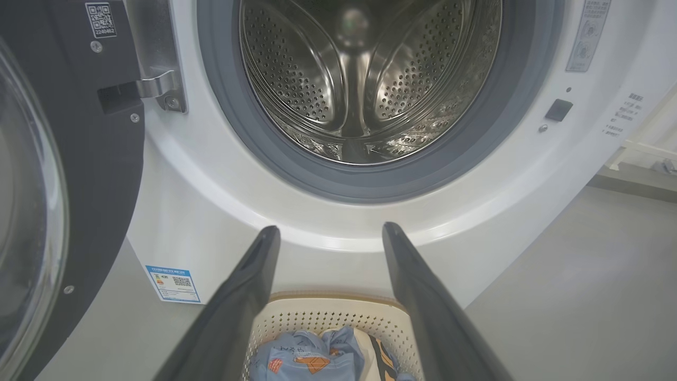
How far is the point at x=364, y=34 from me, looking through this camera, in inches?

20.2in

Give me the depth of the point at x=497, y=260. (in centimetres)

41.6cm

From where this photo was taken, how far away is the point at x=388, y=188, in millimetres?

337mm

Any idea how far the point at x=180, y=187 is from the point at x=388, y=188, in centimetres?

25.0cm

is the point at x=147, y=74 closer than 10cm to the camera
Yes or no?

No

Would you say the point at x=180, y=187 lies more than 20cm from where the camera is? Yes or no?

Yes

